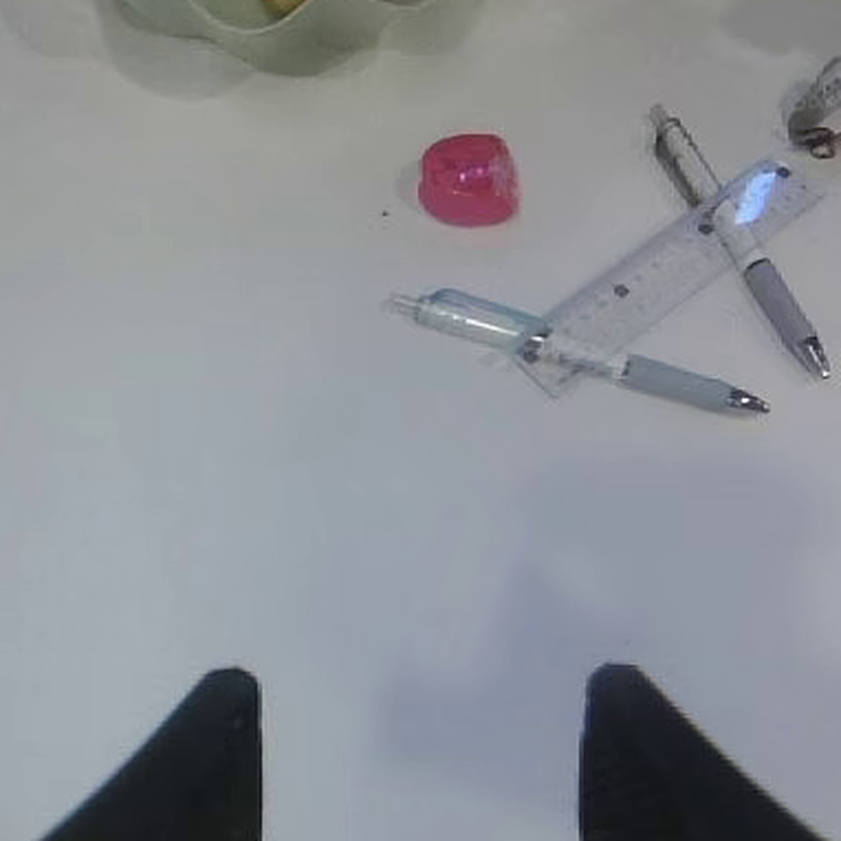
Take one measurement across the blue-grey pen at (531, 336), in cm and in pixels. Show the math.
True size ≈ 14.8 cm
Endpoints: (399, 295), (767, 410)
Size in pixels = sqrt((767 - 399)^2 + (410 - 295)^2) = 386 px
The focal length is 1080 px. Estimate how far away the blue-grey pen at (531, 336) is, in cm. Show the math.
Distance = focal length * true size / size in pixels = 1080 * 14.8 / 386 = 41.4 cm
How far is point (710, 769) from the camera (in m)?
0.094
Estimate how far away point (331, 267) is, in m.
0.439
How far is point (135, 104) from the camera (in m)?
0.477
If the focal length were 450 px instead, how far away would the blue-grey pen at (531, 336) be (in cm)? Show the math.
Distance = focal length * true size / size in pixels = 450 * 14.8 / 386 = 17.3 cm
